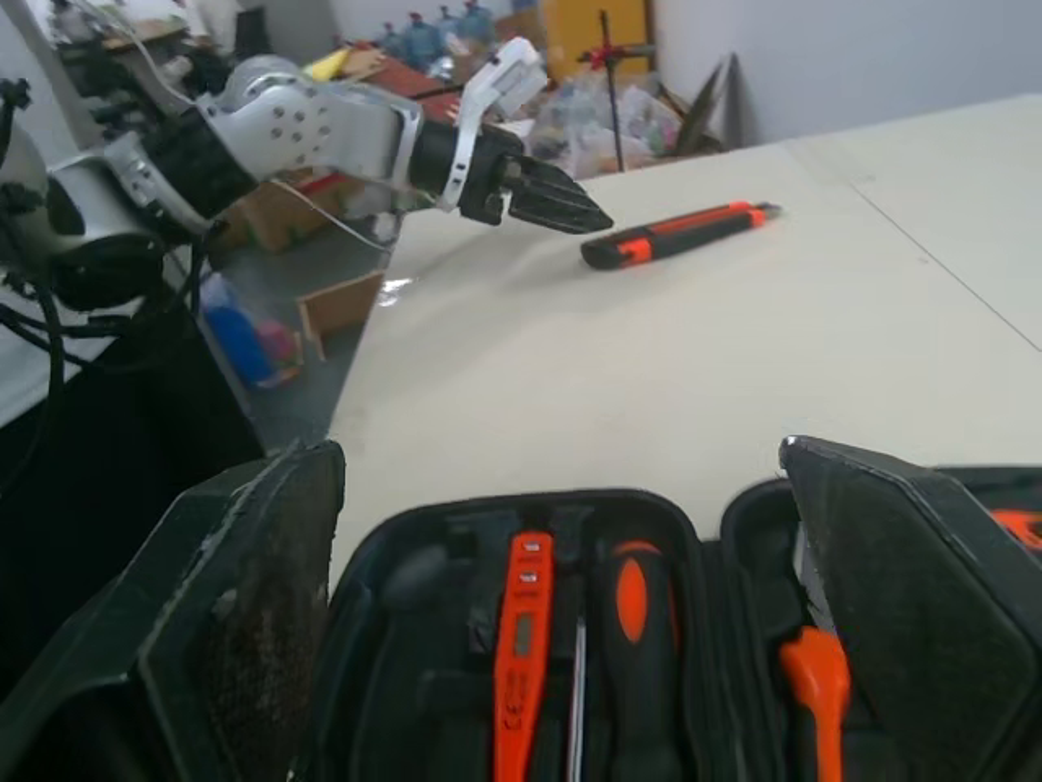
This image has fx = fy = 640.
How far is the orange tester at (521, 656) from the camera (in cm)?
22.9
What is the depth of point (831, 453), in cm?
8.8
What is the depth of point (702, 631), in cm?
21.5
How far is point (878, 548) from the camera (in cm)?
7.5
